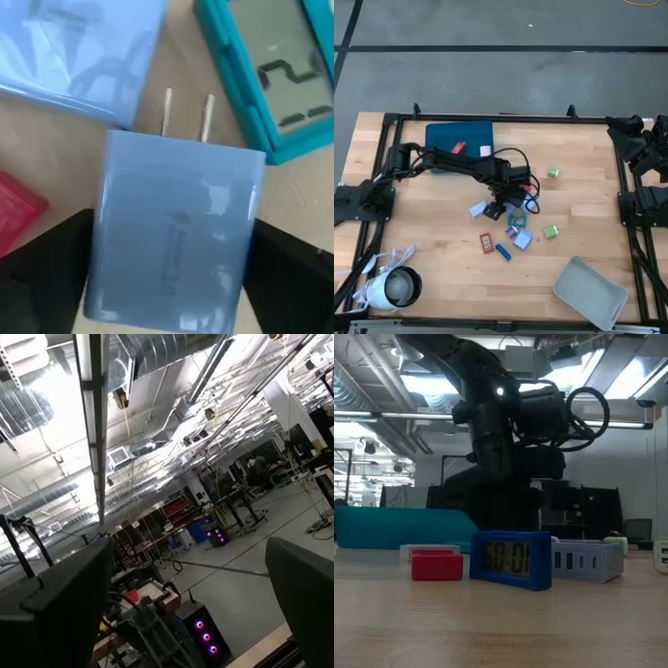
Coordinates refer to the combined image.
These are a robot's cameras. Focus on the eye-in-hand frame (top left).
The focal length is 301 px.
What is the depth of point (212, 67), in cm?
10.2
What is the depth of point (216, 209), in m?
0.08
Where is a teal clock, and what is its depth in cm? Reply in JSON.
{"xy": [287, 75], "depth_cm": 9.3}
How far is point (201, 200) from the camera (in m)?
0.08
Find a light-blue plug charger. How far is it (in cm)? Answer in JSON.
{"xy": [172, 231], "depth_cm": 8.4}
